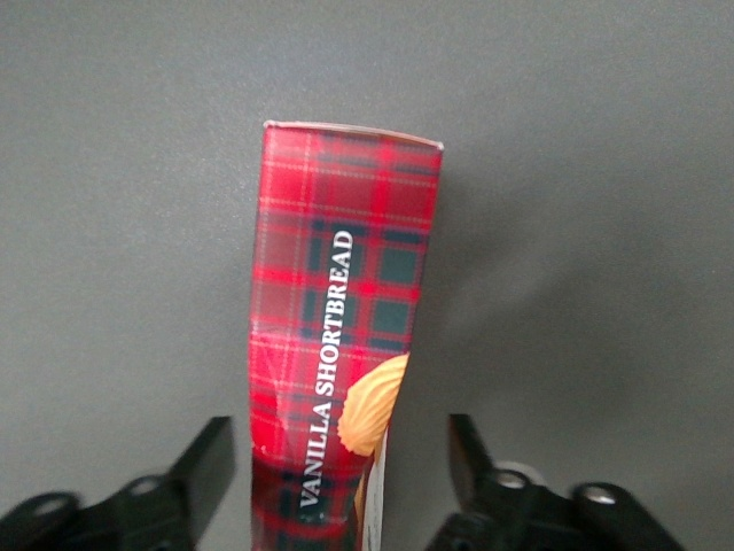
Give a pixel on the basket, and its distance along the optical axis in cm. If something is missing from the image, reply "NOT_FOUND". NOT_FOUND
